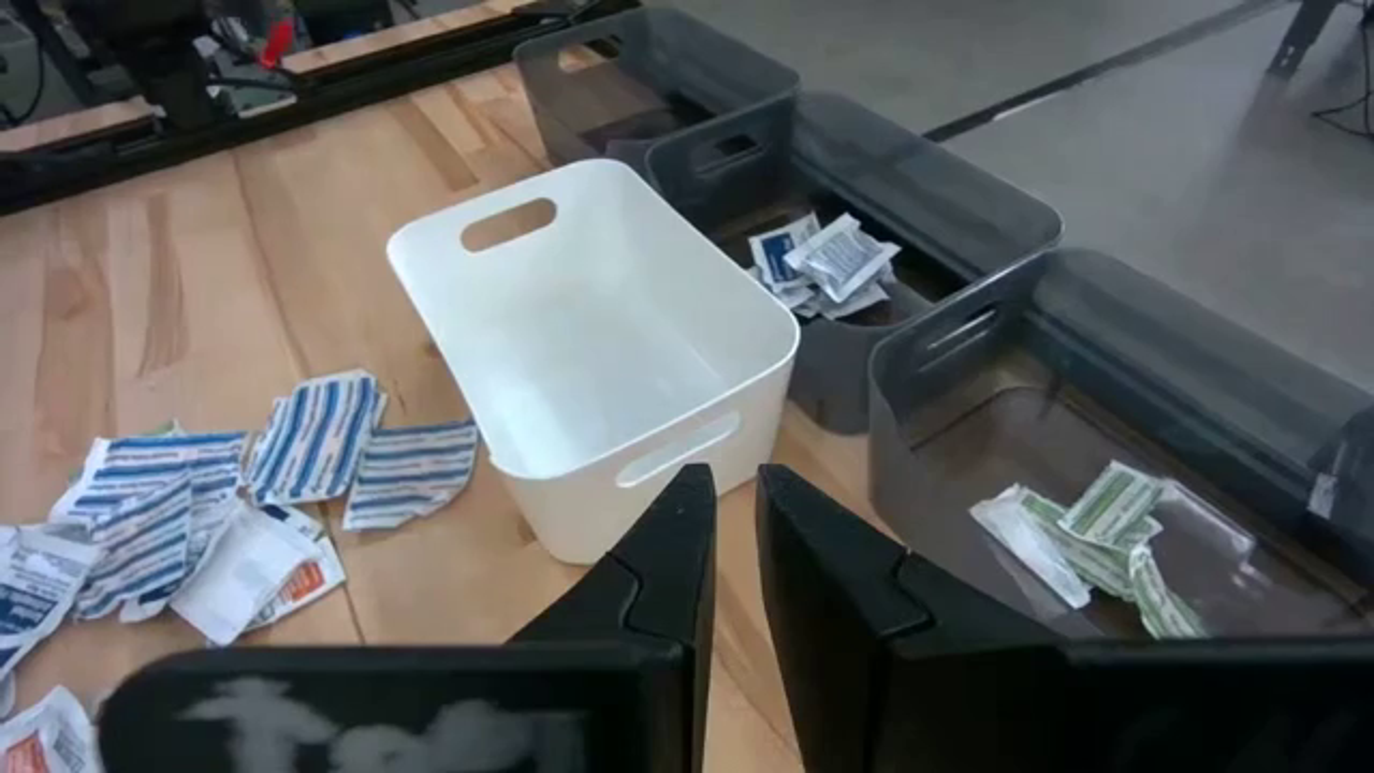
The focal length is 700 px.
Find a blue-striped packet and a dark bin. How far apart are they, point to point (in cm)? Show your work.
Blue-striped packet: pixel (417, 458), depth ≈ 35.7 cm
Dark bin: pixel (1070, 372), depth ≈ 35.0 cm
Offset across the image ≈ 33.5 cm
Depth offset = 35.7 − 35.0 = 0.7 cm
Straight-line distance = √(offset across the image² + depth offset²) = √(33.5² + 0.7²) = 33.5 cm
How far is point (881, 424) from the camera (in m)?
0.284
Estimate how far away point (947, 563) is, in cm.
29.9
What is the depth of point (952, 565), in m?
0.297
